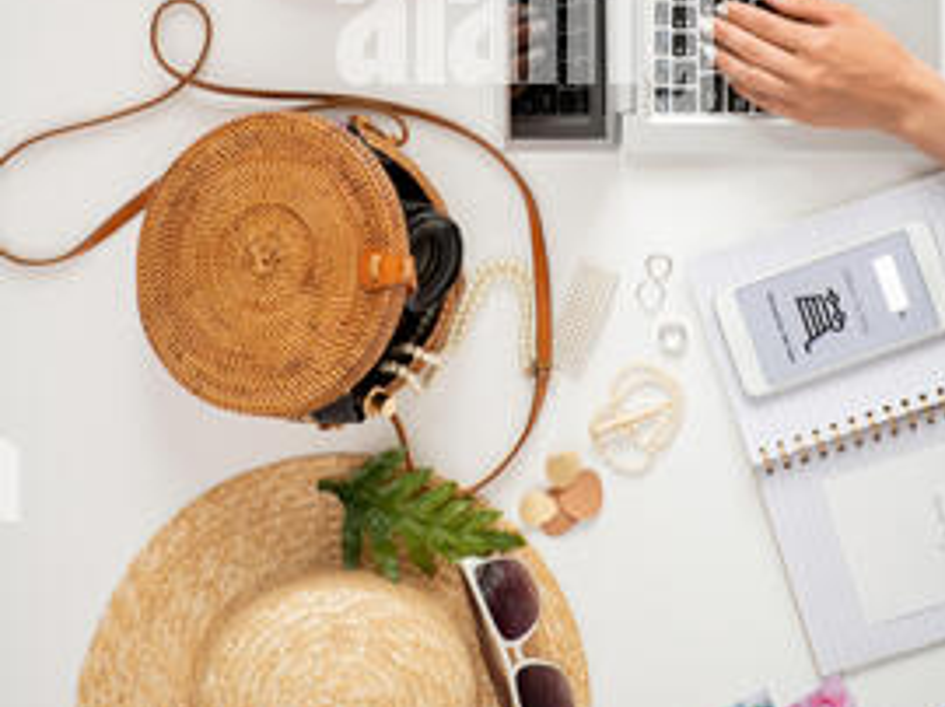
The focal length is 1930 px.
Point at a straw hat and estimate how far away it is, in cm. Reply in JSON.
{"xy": [306, 677], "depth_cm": 124.9}
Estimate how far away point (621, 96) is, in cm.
135.3
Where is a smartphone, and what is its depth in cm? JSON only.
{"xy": [838, 309], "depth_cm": 138.0}
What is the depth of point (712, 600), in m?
1.388
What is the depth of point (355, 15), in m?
1.387
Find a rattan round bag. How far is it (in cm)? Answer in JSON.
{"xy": [285, 264], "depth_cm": 125.8}
